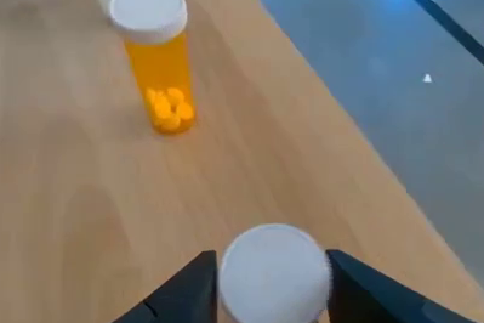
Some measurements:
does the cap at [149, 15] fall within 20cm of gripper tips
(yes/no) yes
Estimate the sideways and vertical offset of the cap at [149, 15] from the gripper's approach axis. 4.1cm left, then 6.7cm up
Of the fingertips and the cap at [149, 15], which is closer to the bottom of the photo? the fingertips
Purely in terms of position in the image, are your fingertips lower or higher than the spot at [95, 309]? higher
